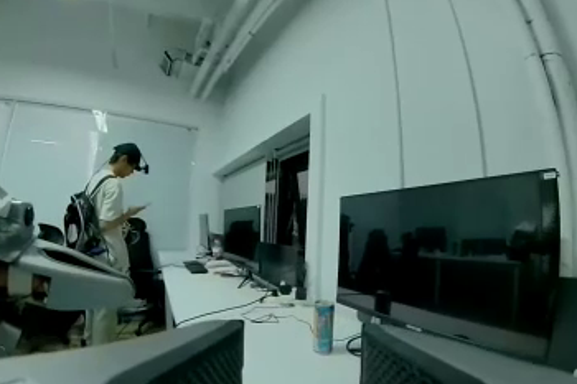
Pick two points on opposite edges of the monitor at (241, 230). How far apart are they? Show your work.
Physical size ≈ 32.2 cm
Edge pixels: (241, 208), (241, 261)
Apparent size = 261 - 208 = 53 px
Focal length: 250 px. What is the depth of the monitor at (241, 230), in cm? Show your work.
Distance from the camera = focal length * physical size / apparent size = 250 * 32.2 / 53 = 151.9 cm
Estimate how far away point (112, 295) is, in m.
0.18
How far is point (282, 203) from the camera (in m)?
2.04
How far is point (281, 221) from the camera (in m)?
2.02
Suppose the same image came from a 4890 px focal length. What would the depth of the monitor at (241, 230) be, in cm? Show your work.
Distance from the camera = focal length * physical size / apparent size = 4890 * 32.2 / 53 = 2970.9 cm
